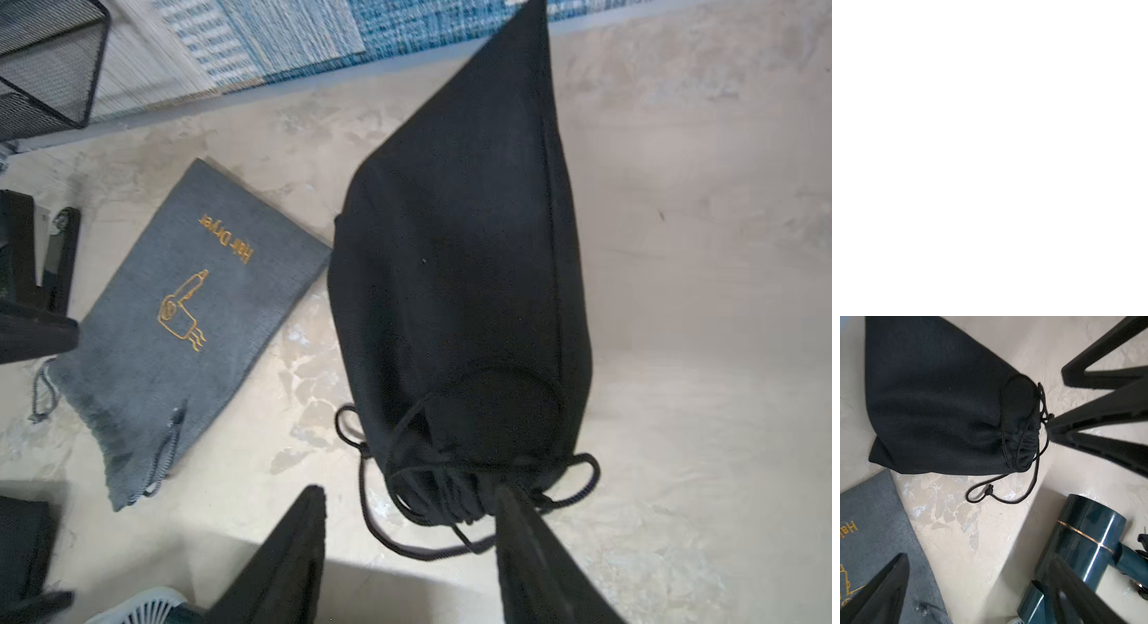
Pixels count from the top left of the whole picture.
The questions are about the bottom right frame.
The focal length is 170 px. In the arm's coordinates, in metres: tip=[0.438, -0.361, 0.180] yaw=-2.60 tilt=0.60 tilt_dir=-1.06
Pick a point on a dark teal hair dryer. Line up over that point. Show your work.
Dark teal hair dryer: at (1087, 550)
Where the gripper would land: (977, 518)
Error right in the image ≈ 0.124 m
Error up in the image ≈ -0.026 m
Image right, in the arm's axes = (cos(yaw), sin(yaw)) = (cos(-2.60), sin(-2.60)) = (-0.857, -0.516)
Image up, in the arm's axes = (-sin(yaw), cos(yaw)) = (0.516, -0.857)
Move = error right · image right + error up · image up = 0.124 · (-0.857, -0.516) + (-0.026) · (0.516, -0.857) = (-0.120, -0.042) m
New position = tip + move = (0.438, -0.361) + (-0.120, -0.042) = (0.318, -0.403) m
Length of the move = √((-0.120)² + (-0.042)²) = 0.127 m
Lined up to begin with (within 0.02 m)? 0.127 ≥ 0.02, so no
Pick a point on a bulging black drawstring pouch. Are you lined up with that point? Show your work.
Bulging black drawstring pouch: at (943, 404)
Where the gripper would land: (977, 518)
Error right in the image ≈ -0.035 m
Error up in the image ≈ 0.122 m
Image right, in the arm's axes = (cos(yaw), sin(yaw)) = (cos(-2.60), sin(-2.60)) = (-0.857, -0.516)
Image up, in the arm's axes = (-sin(yaw), cos(yaw)) = (0.516, -0.857)
Move = error right · image right + error up · image up = -0.035 · (-0.857, -0.516) + 0.122 · (0.516, -0.857) = (0.093, -0.086) m
New position = tip + move = (0.438, -0.361) + (0.093, -0.086) = (0.531, -0.447) m
Length of the move = √(0.093² + (-0.086)²) = 0.127 m
Lined up (within 0.02 m)? 0.127 ≥ 0.02, so no
